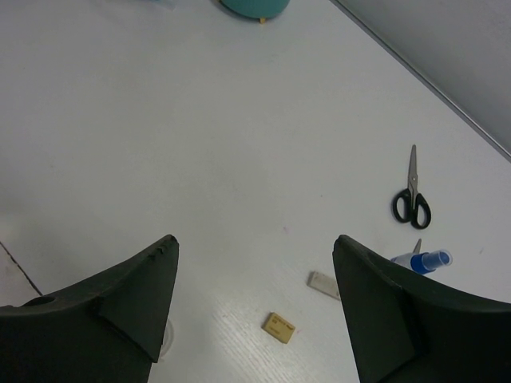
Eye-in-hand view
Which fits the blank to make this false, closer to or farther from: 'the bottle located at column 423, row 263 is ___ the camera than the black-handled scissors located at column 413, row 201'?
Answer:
farther from
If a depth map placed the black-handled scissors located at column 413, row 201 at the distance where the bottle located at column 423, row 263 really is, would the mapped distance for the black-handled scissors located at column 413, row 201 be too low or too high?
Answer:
too low
